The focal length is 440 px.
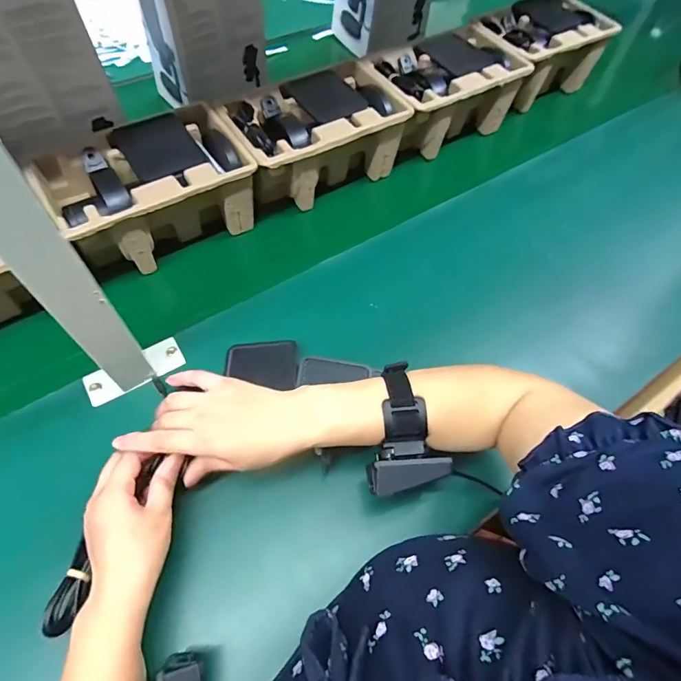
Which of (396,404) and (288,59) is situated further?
(288,59)

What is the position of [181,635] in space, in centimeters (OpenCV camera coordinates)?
(-13.4, 24.8, 36.5)

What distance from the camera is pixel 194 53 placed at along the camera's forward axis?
1.987 feet

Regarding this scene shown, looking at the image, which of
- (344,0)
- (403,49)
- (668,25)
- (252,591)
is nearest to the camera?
(252,591)

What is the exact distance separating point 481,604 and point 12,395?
1.900ft

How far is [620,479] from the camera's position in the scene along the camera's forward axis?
0.23 metres

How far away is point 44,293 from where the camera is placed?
1.027ft

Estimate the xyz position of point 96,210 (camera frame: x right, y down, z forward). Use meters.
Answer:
(-0.254, -0.135, 0.454)

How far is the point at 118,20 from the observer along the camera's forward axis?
83.6 cm

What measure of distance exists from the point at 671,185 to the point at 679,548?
0.67m

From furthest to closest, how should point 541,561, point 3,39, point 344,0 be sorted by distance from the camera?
point 344,0, point 3,39, point 541,561

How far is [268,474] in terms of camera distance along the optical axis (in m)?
0.43

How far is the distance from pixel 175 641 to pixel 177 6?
0.70m

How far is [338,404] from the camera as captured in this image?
357 mm

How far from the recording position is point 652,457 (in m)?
0.23

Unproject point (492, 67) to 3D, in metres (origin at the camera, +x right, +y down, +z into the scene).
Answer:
(0.223, -0.401, 0.640)

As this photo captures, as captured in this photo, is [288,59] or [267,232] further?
[288,59]

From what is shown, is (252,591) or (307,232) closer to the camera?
(252,591)

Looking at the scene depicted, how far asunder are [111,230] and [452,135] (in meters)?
0.54

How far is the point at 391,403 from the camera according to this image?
354 millimetres

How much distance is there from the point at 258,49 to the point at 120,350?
0.54 m

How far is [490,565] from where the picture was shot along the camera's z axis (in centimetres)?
24.0

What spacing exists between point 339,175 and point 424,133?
5.82 inches
